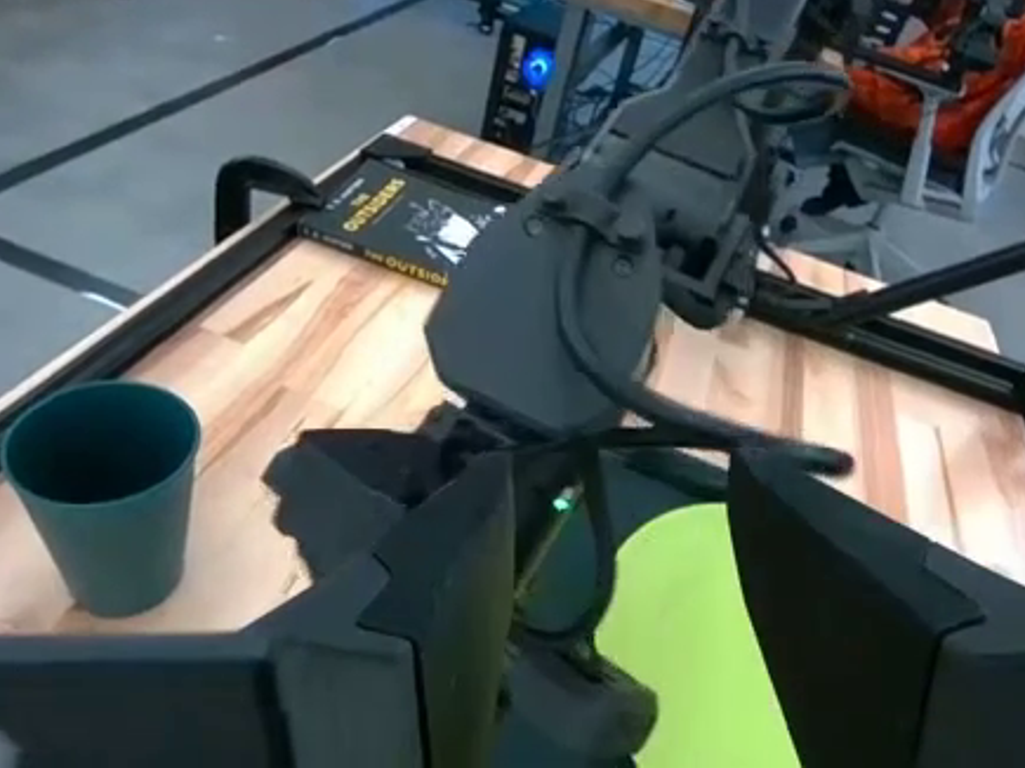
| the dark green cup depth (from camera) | 0.390 metres |
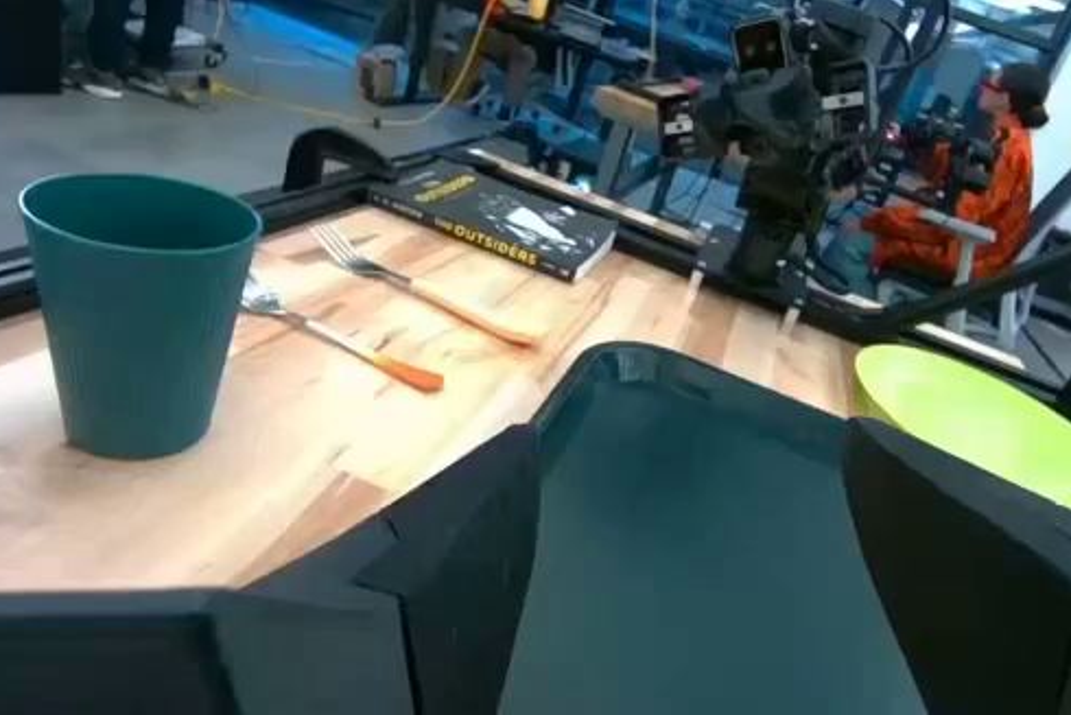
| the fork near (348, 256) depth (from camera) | 0.546 metres |
